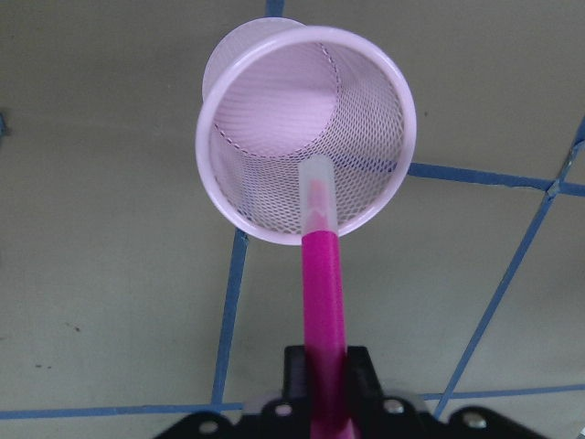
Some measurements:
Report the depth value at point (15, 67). 22.2cm
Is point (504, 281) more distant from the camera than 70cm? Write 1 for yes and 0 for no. 0
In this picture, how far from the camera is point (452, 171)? 30.8cm
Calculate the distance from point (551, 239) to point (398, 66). 21.5cm
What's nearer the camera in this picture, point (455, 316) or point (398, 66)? Point (398, 66)
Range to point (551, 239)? 36.2cm
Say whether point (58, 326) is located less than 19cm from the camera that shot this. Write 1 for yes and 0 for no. 0
